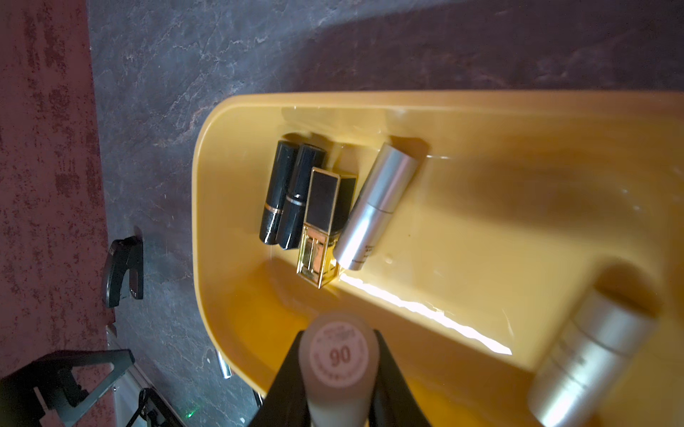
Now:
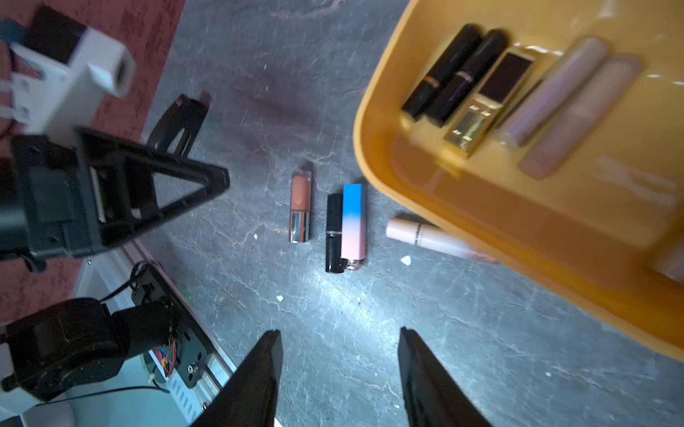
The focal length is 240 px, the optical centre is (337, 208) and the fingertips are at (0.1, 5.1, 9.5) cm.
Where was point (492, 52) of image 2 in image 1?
[307, 169]
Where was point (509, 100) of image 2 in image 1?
[337, 220]
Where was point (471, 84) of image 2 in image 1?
[302, 208]
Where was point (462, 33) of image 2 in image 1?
[279, 153]
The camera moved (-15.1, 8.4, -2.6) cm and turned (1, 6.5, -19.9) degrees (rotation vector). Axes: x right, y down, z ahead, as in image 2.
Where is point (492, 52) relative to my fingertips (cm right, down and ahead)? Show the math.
Match in image 1: (307, 169)
Lens distortion: small
Corrected for the turn = (307, 169) rotated by (-1, -6.5, 19.9) degrees = (294, 160)
Parallax in x = 294 - 492 = -198 px
Pixels from centre = 294 - 337 = -43 px
Depth = (focal length * move right - pixels from centre * move ahead) / parallax = (240 * (-15.1) - (-43) * (-2.6)) / (-198) = (-3624 - 111.8) / (-198) = -3735.8 / (-198) = 18.9 cm
Right of the camera ~ 12.3 cm
Down from the camera ~ -11.6 cm
Offset = (right, down, depth) - fingertips = (12.3, -11.6, 18.9) - (0.1, 5.1, 9.5) = (12.2, -16.7, 9.4) cm
Between the fingers? no
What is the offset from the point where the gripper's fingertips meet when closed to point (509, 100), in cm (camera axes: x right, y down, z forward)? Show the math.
Match in image 1: (337, 220)
Lens distortion: small
Corrected for the turn = (337, 220) rotated by (-1, -6.5, 19.9) degrees = (305, 219)
Parallax in x = 305 - 509 = -204 px
Pixels from centre = 305 - 337 = -32 px
Depth = (focal length * move right - pixels from centre * move ahead) / parallax = (240 * (-15.1) - (-32) * (-2.6)) / (-204) = (-3624 - 83.2) / (-204) = -3707.2 / (-204) = 18.2 cm
Right of the camera ~ 13.2 cm
Down from the camera ~ -7.6 cm
Offset = (right, down, depth) - fingertips = (13.2, -7.6, 18.2) - (0.1, 5.1, 9.5) = (13.1, -12.7, 8.7) cm
Between the fingers? no
